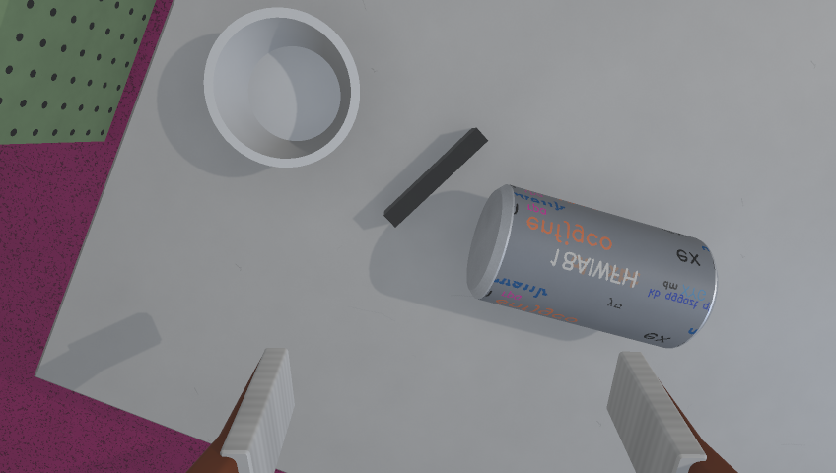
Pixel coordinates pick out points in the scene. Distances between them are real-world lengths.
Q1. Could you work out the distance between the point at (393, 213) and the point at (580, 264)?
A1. 10.6 centimetres

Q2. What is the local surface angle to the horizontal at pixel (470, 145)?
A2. 0 degrees

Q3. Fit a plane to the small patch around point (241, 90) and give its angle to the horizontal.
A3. 74 degrees

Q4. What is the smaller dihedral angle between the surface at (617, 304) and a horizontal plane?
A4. 17 degrees

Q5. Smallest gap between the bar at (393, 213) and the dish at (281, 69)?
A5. 4.7 centimetres

